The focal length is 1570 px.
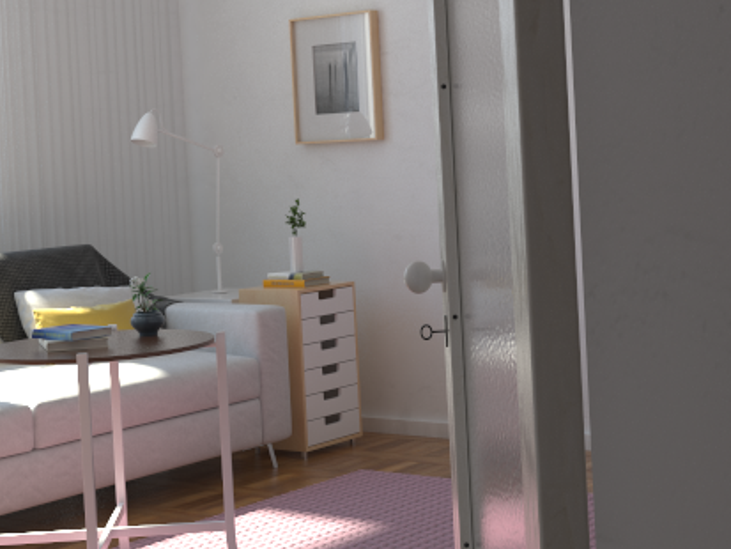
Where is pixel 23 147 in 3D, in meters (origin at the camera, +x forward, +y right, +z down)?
(6.19, -1.35, -0.50)

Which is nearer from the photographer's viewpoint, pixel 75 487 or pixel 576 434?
pixel 576 434

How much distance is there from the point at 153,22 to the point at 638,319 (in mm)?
6291

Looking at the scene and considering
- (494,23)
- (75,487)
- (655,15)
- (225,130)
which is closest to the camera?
(655,15)

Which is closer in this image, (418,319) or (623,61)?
(623,61)

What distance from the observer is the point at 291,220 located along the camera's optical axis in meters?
6.14

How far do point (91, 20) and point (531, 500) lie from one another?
604cm

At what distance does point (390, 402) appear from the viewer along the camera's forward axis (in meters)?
6.45

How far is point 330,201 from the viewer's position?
654 cm

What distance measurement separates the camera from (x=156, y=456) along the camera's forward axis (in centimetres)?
530

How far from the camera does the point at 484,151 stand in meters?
0.84

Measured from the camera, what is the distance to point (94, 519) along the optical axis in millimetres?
3933

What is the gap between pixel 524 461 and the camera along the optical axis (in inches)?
26.4

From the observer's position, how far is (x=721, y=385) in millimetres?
595

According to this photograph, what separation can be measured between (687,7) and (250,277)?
6297mm

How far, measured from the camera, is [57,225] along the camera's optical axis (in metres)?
6.33

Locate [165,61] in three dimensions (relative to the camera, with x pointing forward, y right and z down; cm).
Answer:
(680, -87, -93)

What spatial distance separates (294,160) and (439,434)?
1315 millimetres

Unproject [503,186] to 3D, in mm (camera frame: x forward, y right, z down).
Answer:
(757, 67, -42)

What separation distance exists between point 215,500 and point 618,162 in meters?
4.87

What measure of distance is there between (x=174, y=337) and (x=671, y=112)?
3755 mm

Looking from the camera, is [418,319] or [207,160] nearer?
[418,319]

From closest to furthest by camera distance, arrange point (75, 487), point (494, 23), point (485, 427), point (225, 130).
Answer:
point (494, 23), point (485, 427), point (75, 487), point (225, 130)
